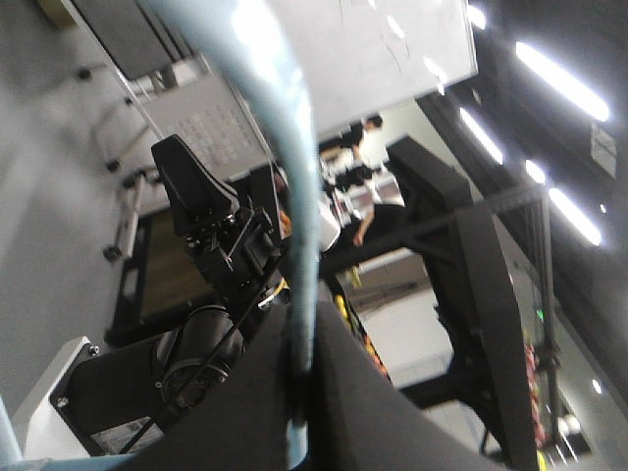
Operator: Which is further off, the point at (x=99, y=128) or the point at (x=59, y=286)?
Robot: the point at (x=99, y=128)
Operator: From the point at (x=265, y=173), how far is the point at (x=99, y=128)?
Robot: 196.9 cm
Operator: In this picture, how far from the camera is the point at (x=265, y=173)?
Robot: 55.5 cm
Operator: Could you estimate how far the point at (x=384, y=69) is from the camera?
Robot: 198.5 cm
Operator: How far is the point at (x=128, y=440) from where the picture was taken?
Robot: 45.6 cm
Operator: closer one? the point at (x=234, y=441) / the point at (x=250, y=288)
Robot: the point at (x=234, y=441)
